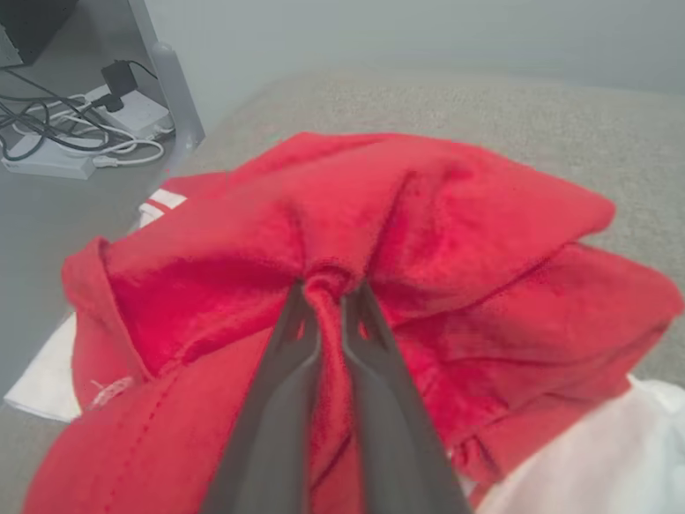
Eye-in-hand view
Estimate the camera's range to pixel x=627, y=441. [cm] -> roughly 11.0 centimeters
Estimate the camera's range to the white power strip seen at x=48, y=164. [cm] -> roughly 85.4 centimeters
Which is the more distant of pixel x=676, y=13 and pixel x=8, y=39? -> pixel x=8, y=39
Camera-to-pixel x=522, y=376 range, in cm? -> roughly 12.0 centimeters
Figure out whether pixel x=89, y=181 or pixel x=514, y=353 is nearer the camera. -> pixel x=514, y=353
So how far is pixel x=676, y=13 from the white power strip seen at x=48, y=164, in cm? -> roughly 103.8 centimeters
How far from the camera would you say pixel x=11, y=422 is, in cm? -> roughly 16.9 centimeters
